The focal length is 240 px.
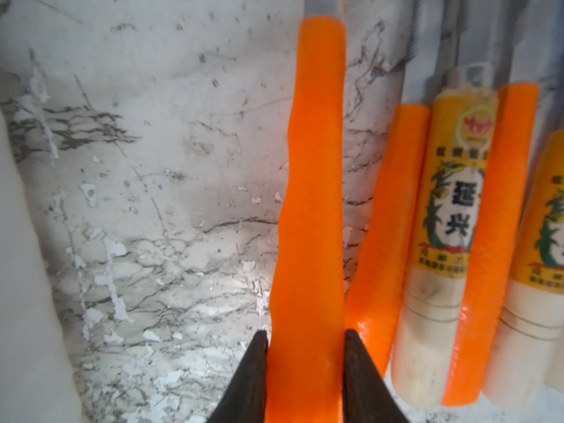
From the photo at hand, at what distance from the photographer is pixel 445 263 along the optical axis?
0.09m

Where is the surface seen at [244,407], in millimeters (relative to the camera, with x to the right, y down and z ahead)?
(-9, 47, 62)

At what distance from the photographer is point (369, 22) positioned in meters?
0.09

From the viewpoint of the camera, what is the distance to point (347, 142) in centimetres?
10.1

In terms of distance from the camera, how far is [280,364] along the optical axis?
0.259 ft

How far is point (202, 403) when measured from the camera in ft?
0.47

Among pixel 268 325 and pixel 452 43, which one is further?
pixel 268 325

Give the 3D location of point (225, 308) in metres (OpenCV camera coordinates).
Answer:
(-0.029, 0.047, 0.125)

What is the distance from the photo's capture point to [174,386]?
0.460 ft

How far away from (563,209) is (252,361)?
5.15 inches

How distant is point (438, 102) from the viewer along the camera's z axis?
84mm

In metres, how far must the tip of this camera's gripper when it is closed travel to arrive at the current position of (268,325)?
0.04

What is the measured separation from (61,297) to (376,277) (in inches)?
6.00

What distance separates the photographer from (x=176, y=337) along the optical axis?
13.1cm

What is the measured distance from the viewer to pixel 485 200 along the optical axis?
0.09 metres

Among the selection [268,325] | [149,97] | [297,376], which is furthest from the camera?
[268,325]

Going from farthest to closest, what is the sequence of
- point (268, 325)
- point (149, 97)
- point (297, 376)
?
point (268, 325), point (149, 97), point (297, 376)

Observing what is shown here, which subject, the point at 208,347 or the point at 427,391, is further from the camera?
the point at 208,347

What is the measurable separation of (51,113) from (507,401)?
0.786ft

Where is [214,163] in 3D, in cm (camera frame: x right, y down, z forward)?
(-2.9, -2.0, 10.5)

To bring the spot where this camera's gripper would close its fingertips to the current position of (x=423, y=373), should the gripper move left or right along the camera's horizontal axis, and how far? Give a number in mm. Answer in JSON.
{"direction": "right", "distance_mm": 55}

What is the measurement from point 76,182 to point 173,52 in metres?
0.07

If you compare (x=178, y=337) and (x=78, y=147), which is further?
(x=178, y=337)

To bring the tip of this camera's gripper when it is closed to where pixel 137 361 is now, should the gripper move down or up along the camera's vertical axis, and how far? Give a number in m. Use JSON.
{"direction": "down", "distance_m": 0.026}

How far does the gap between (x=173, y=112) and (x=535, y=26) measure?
0.15 metres

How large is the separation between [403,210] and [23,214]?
6.01 inches

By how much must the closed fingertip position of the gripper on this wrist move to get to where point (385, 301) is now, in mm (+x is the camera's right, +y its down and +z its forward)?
(39, -13, 8)
